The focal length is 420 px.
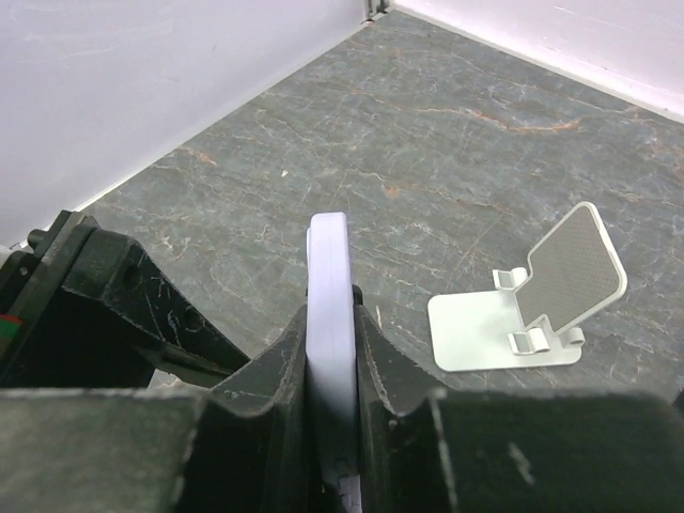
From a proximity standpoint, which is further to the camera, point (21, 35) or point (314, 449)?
point (21, 35)

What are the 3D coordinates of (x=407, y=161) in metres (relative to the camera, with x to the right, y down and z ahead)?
(0.074, -0.104, 0.457)

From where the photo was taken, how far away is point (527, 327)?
0.297 m

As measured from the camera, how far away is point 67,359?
0.384 ft

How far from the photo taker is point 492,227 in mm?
395

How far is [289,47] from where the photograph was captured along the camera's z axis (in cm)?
63.9

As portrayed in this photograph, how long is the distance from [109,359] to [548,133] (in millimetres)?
467

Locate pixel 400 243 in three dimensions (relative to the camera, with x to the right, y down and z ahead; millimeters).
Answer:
(57, -14, 401)

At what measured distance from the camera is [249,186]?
0.475 metres

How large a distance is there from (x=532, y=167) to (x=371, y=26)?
351mm

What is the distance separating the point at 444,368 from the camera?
12.75 inches

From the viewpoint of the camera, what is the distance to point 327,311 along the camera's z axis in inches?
4.39

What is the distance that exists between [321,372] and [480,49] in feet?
1.875

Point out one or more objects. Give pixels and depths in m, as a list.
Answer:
- lavender phone (329, 257): 0.125 m

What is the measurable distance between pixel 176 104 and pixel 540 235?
494 millimetres

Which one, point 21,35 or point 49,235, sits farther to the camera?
point 21,35

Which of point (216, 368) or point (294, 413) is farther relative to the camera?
point (216, 368)

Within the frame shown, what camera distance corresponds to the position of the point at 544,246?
11.21 inches
